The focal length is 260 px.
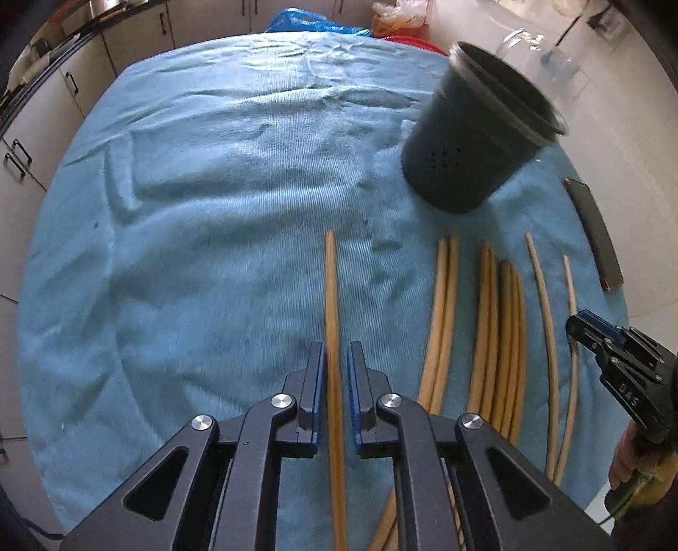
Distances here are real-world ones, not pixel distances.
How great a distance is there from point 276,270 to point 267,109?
14.5 cm

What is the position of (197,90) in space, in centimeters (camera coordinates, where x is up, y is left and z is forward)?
(19.2, 14.0, 17.9)

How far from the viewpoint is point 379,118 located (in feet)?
0.633

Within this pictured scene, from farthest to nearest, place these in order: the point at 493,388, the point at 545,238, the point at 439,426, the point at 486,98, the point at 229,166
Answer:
the point at 545,238 > the point at 229,166 > the point at 493,388 > the point at 486,98 > the point at 439,426

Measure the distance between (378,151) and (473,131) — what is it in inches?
3.36

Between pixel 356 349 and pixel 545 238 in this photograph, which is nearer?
pixel 356 349

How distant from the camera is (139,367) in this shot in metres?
0.109

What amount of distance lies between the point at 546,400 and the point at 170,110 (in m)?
0.411

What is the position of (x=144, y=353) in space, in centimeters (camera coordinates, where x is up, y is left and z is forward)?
(-3.9, 10.7, 11.2)

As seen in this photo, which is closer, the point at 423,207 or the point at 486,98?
the point at 486,98

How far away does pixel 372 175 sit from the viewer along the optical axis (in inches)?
6.68

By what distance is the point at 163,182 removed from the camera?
0.144m

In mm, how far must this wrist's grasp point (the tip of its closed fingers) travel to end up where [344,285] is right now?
36

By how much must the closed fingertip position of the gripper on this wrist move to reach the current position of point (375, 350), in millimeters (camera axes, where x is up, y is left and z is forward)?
(-1, -21, 5)

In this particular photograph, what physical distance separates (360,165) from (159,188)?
0.475ft

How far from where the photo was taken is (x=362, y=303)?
142mm

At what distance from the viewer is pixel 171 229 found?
135 mm

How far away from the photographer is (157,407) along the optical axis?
105 mm

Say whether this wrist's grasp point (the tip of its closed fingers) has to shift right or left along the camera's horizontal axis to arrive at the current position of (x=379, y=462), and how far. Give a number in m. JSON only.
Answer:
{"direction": "right", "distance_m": 0.023}

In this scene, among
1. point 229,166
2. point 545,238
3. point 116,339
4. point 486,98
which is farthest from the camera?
point 545,238

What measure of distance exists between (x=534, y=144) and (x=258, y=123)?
0.192m

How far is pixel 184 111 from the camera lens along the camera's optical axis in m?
0.168

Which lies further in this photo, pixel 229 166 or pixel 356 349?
pixel 229 166

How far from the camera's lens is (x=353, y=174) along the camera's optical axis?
0.548 ft

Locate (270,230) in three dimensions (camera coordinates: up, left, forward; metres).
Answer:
(0.030, 0.039, 0.145)

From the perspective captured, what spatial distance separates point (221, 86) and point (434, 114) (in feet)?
0.676

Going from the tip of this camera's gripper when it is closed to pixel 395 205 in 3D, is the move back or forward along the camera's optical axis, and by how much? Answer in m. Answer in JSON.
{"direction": "forward", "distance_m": 0.035}
